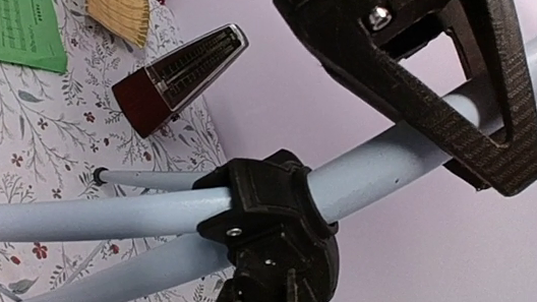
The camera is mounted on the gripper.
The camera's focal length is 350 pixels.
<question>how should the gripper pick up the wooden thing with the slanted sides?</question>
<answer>gently, by its sides</answer>
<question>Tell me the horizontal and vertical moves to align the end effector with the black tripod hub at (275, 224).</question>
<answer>3 millimeters to the right; 21 millimeters up</answer>
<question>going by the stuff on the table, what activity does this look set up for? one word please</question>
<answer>music</answer>
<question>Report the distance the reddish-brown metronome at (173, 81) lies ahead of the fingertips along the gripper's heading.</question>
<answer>390 millimeters</answer>
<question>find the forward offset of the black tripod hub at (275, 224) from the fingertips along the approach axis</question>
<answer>8 millimeters</answer>
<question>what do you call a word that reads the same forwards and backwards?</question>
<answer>it's called a palindrome, like 'level'.</answer>
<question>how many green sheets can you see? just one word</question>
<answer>one</answer>
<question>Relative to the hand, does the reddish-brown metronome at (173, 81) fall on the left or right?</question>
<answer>left</answer>
